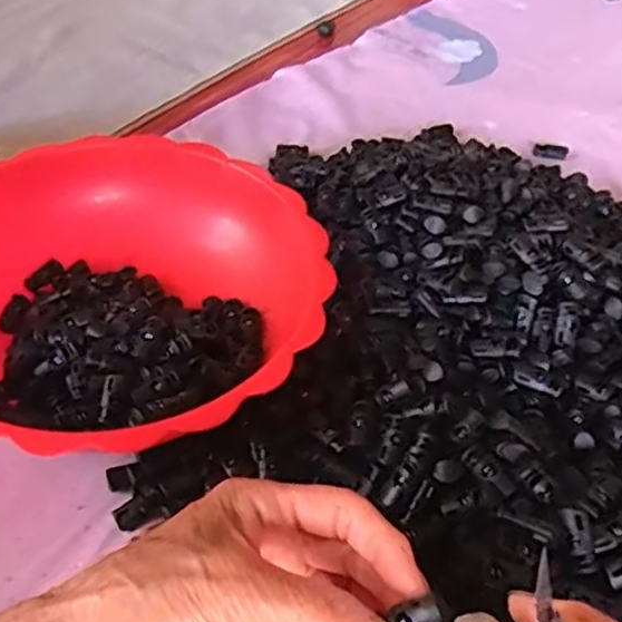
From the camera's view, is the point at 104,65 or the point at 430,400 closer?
the point at 430,400

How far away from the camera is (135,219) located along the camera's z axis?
0.46 metres

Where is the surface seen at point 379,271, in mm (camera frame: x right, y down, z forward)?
(41, -25, 448)

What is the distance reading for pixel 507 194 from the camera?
49.1 centimetres

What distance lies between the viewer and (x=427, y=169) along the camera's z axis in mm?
516

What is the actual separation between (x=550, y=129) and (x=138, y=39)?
414 mm

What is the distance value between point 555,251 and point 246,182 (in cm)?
19.4

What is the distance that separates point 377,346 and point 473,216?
0.12 metres

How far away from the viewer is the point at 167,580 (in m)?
0.23

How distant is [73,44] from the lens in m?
0.71

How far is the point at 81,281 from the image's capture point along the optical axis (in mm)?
447

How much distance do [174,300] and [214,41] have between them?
37.7 cm

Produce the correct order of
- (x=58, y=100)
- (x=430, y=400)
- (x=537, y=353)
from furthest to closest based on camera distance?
(x=58, y=100) > (x=537, y=353) > (x=430, y=400)

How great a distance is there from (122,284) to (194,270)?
51 mm

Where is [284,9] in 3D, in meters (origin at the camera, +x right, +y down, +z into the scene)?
(-0.032, -0.341, 0.805)

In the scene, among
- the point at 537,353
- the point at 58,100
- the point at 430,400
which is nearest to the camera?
the point at 430,400

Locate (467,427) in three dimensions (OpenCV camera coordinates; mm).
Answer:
(76, 58, 363)

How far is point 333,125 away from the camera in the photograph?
641mm

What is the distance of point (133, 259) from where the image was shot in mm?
468

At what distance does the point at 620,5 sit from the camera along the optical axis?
2.839 ft

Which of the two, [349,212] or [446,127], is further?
[446,127]

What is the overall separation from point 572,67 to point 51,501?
0.66m
